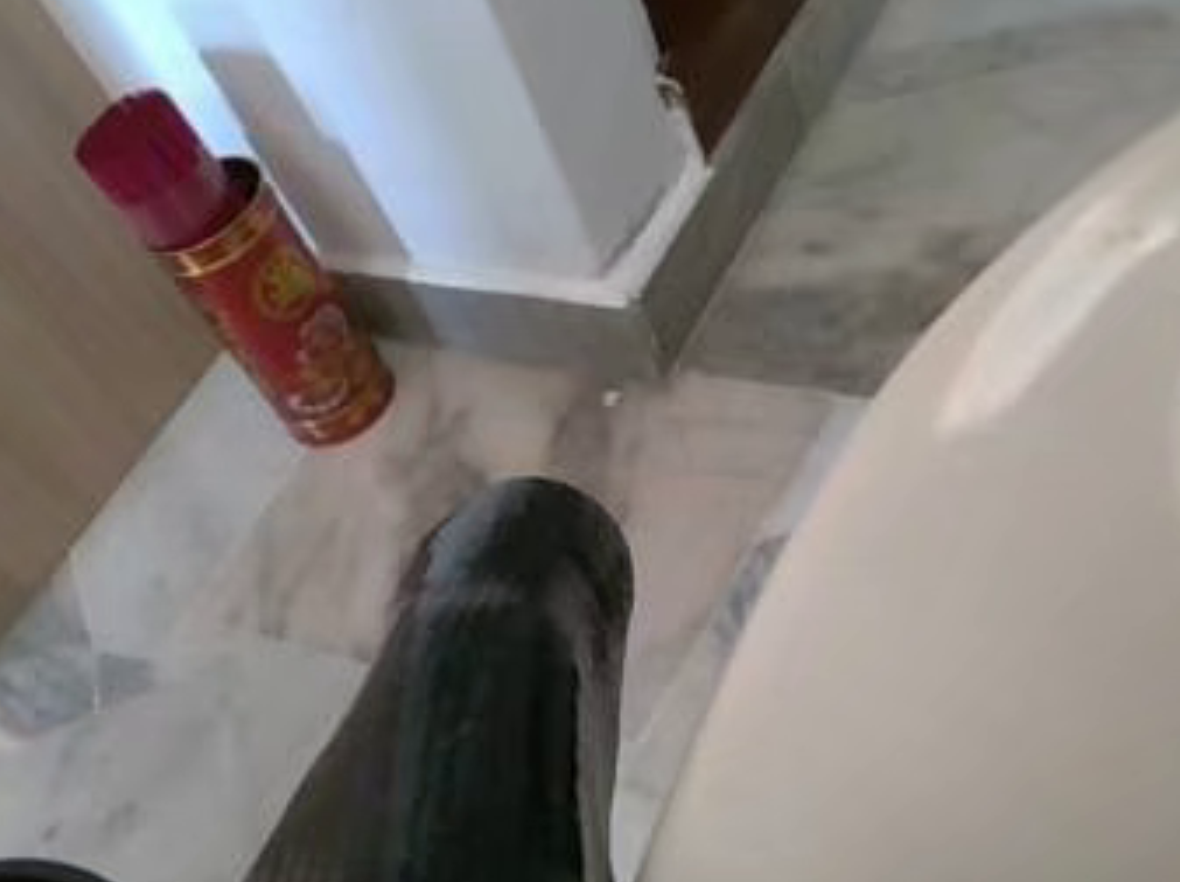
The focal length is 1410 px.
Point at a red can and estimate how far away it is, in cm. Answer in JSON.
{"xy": [201, 208], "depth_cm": 101.0}
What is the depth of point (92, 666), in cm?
112.4
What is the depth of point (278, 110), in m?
1.061
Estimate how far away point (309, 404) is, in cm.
114.2
